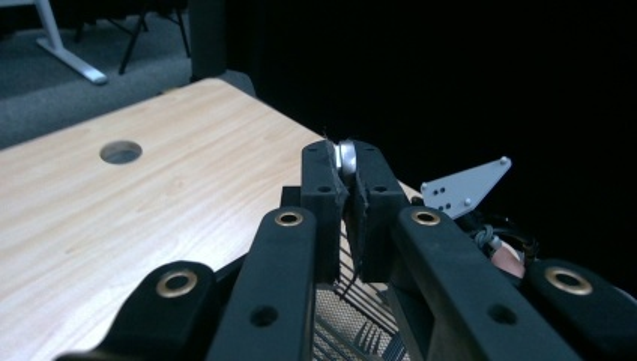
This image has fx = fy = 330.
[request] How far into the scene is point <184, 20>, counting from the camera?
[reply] 88.7in.
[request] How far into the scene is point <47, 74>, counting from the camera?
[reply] 62.2in.
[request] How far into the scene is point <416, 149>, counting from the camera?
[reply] 41.3in.
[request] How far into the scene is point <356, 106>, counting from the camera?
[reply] 45.1in.
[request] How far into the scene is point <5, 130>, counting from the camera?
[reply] 50.0in.
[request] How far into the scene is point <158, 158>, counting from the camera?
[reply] 17.3in.
